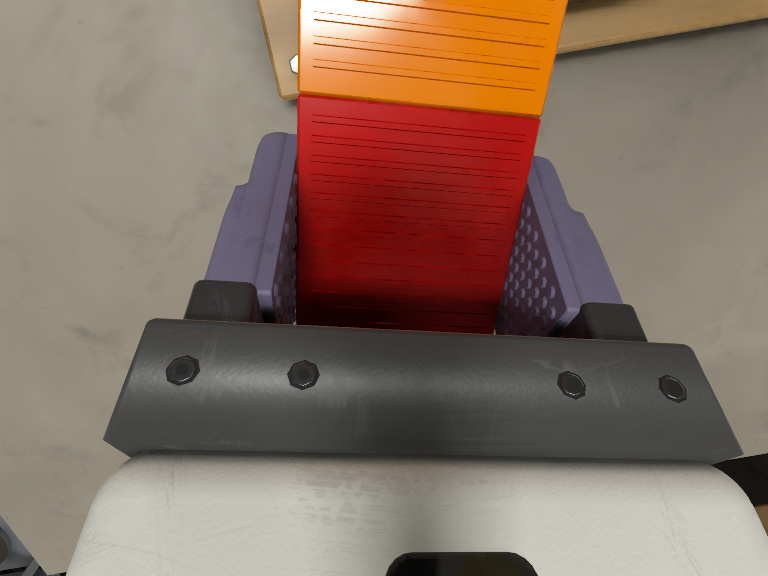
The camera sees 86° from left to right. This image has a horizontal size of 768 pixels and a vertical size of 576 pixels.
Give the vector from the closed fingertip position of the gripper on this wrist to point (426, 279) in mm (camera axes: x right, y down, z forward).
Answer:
(6, 26, -12)

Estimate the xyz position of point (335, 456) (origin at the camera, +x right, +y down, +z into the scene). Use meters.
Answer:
(-0.007, 0.024, 0.059)

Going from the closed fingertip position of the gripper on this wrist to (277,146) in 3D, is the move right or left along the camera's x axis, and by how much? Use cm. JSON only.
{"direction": "left", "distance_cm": 3.3}

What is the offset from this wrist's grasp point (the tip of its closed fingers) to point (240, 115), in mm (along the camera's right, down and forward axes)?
(-87, -69, 106)

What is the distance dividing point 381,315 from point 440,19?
0.242ft

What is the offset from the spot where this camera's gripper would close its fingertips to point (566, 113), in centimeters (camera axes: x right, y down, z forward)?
(10.2, -7.5, 11.7)

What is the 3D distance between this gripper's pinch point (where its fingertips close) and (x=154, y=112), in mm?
182

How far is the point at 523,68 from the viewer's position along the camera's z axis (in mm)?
96

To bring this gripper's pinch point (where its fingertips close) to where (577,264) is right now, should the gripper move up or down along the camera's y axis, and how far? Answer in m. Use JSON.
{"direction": "down", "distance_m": 0.023}

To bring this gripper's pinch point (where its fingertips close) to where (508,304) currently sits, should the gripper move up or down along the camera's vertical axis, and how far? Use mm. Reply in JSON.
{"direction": "down", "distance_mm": 33}

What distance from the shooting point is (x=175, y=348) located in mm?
63

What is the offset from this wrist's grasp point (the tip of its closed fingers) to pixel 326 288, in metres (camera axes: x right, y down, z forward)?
(-0.022, 0.029, -0.013)

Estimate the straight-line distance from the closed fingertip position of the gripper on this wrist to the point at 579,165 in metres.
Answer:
0.180

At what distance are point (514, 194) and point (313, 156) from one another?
0.171ft

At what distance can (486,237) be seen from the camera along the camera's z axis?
4.40 inches

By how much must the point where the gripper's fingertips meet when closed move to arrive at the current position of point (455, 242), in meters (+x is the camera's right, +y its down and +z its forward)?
(0.014, 0.016, -0.017)

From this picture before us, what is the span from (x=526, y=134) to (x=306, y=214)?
0.191ft

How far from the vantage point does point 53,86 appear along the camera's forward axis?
222 mm

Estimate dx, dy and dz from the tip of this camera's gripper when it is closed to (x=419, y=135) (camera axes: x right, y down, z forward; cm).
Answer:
(0.3, -0.8, -2.8)

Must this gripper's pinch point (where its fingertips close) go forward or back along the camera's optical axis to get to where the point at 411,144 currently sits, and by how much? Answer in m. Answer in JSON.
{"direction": "back", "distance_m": 0.027}
